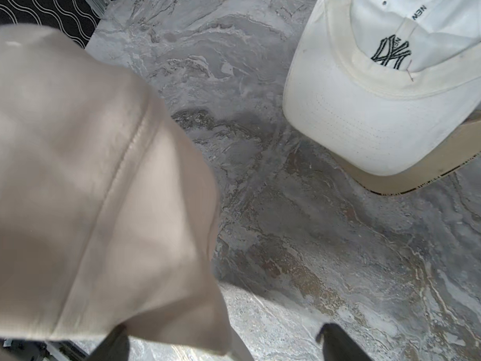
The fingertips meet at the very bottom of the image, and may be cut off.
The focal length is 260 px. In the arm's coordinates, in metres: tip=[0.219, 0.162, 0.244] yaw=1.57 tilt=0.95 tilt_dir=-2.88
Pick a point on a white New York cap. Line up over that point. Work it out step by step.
White New York cap: pixel (416, 34)
Going straight down, the gripper lands at: (302, 330)
Offset right in the picture ≈ 0.148 m
Offset up in the picture ≈ 0.246 m
Picture right, in the arm's axes = (cos(yaw), sin(yaw)) = (cos(1.57), sin(1.57)) = (0.001, 1.000)
Picture up, in the arm's axes = (-sin(yaw), cos(yaw)) = (-1.000, 0.001)
Move = offset right * picture right + offset up * picture up = 0.148 * (0.001, 1.000) + 0.246 * (-1.000, 0.001) = (-0.246, 0.148) m
New position = tip + move = (0.219, 0.162) + (-0.246, 0.148) = (-0.027, 0.310) m
Length of the move = sqrt((-0.246)^2 + 0.148^2) = 0.287 m
Lined up already (within 0.02 m)? 0.287 >= 0.02, so no
